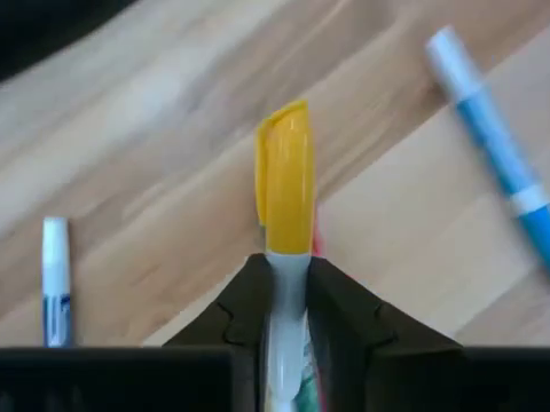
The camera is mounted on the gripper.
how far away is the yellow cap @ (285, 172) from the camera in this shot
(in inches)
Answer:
about 3.7in
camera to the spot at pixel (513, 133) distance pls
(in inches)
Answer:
about 7.0in
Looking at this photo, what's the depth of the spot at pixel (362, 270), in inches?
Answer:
about 6.6in
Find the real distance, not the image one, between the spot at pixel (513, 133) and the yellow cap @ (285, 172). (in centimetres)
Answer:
about 14.1cm
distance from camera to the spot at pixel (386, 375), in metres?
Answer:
about 0.057m
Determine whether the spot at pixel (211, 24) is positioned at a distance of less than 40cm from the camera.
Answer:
yes
